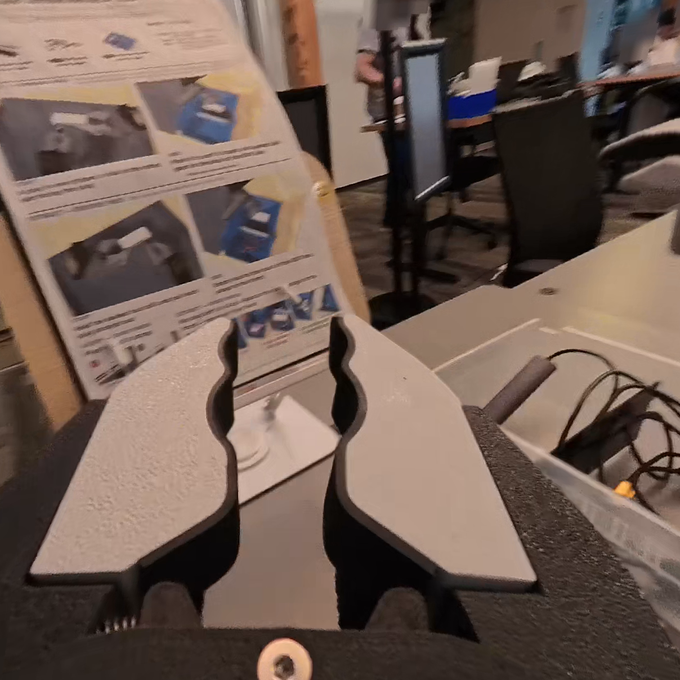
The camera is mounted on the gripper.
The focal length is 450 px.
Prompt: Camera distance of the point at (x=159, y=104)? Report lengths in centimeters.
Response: 42.2 cm

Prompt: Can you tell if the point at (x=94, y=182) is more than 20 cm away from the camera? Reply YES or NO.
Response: YES

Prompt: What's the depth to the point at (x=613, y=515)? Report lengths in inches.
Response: 14.4 in

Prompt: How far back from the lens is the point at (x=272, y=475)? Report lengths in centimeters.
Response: 52.1 cm

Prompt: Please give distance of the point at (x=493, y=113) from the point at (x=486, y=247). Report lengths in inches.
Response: 81.3 in

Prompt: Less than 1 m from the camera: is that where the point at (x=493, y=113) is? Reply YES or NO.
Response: NO

